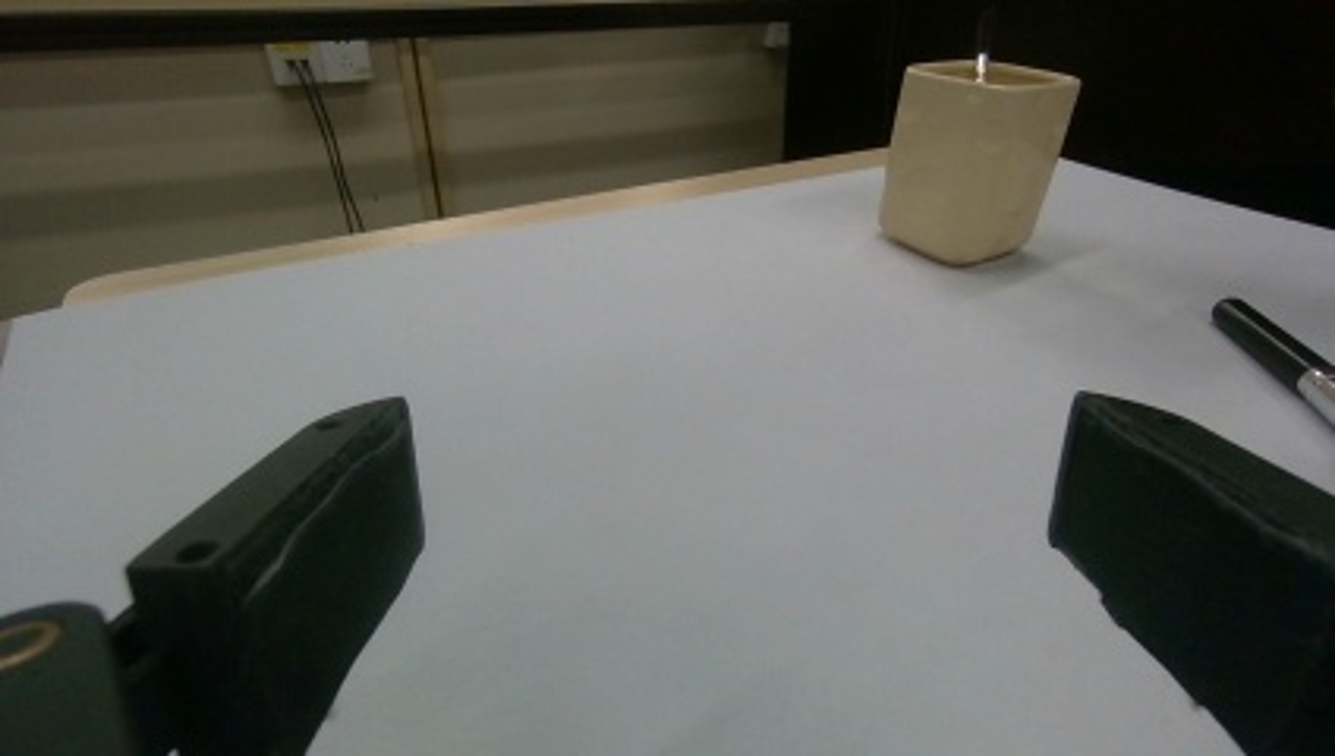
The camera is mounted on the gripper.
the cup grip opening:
96 millimetres
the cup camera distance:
384 millimetres
